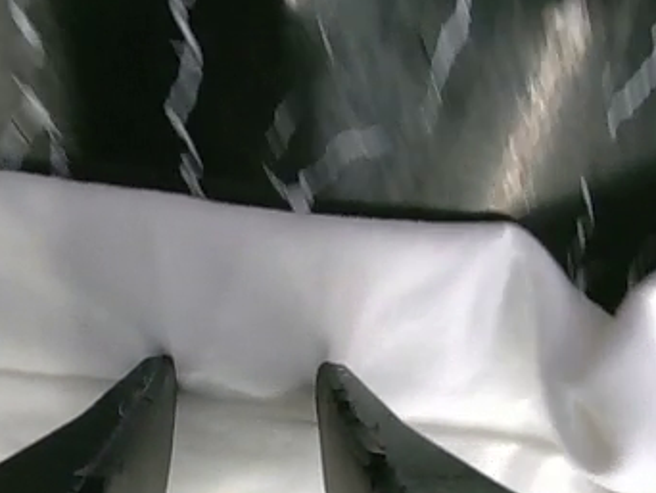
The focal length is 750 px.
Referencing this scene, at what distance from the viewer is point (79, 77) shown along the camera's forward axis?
4.68 inches

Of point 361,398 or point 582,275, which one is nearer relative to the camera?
point 361,398

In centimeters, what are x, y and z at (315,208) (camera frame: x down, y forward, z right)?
(-0.7, 13.9, -0.3)

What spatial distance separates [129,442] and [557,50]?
96mm

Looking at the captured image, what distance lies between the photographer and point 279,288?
14.5cm

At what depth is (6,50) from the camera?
0.375 feet

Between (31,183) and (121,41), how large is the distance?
29mm

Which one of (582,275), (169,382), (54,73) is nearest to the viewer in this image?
(54,73)

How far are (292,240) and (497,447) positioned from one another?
0.235 feet

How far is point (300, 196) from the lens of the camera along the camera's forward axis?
0.451ft

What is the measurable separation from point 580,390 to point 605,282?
0.025 metres

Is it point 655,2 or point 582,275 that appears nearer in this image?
point 655,2

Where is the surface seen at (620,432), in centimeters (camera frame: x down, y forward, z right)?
(4.2, 17.1, 6.5)

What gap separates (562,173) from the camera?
0.479ft

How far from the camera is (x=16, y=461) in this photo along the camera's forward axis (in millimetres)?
86

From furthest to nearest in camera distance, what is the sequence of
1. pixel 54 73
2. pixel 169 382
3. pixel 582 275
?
pixel 582 275 > pixel 169 382 > pixel 54 73

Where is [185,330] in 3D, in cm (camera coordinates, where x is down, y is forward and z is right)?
(1.7, 14.4, -2.8)

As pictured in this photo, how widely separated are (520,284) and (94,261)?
0.277 feet

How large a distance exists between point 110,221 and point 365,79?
51 mm

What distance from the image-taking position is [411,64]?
131 millimetres

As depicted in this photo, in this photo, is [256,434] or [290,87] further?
[256,434]

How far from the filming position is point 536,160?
14.3cm

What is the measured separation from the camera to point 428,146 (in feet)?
0.451
